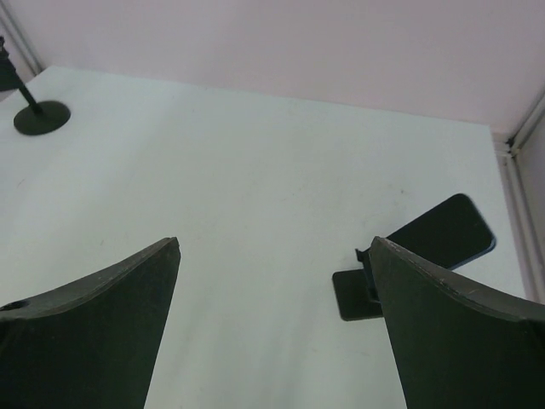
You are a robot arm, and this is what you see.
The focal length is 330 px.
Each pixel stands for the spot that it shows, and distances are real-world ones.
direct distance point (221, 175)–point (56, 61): 0.635 metres
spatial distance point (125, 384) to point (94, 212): 0.533 metres
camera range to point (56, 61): 0.867 metres
